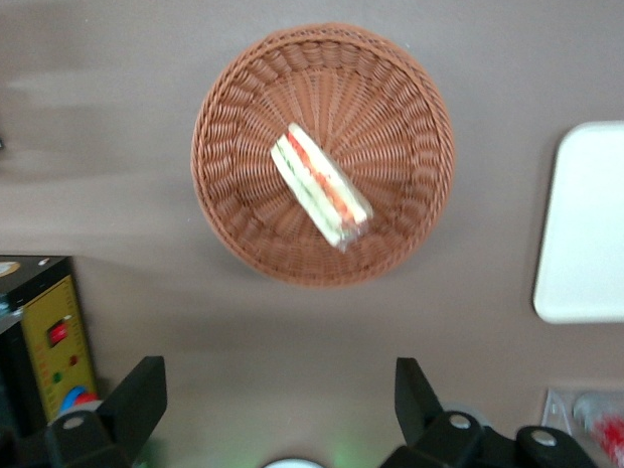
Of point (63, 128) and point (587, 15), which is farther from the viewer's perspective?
point (63, 128)

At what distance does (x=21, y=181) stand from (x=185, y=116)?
238mm

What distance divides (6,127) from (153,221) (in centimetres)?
20.8

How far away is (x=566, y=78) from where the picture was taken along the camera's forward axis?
453 mm

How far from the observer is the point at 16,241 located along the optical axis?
53.2 cm

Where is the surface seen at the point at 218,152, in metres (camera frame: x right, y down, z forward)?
(-0.109, -0.095, 0.458)

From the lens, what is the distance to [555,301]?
54.2 centimetres

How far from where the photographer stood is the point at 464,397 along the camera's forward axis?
0.599 metres

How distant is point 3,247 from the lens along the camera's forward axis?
0.535 metres

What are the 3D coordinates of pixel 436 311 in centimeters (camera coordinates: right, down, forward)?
(17.7, 11.0, 55.4)

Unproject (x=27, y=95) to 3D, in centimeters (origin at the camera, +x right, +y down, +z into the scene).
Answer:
(-34.5, -16.8, 47.3)

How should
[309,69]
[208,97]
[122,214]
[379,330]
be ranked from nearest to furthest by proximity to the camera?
1. [208,97]
2. [309,69]
3. [122,214]
4. [379,330]

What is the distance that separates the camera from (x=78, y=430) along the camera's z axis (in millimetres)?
100

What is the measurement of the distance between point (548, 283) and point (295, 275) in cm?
35.0

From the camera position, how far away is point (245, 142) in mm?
472

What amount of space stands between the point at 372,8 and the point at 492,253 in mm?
340

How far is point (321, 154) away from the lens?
417 mm

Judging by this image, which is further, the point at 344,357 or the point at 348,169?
the point at 344,357

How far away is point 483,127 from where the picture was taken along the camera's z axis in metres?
0.472

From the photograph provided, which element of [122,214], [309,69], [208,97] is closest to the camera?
[208,97]

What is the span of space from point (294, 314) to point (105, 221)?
28.7cm

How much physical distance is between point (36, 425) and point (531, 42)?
2.432 feet

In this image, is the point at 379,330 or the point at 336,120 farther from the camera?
the point at 379,330
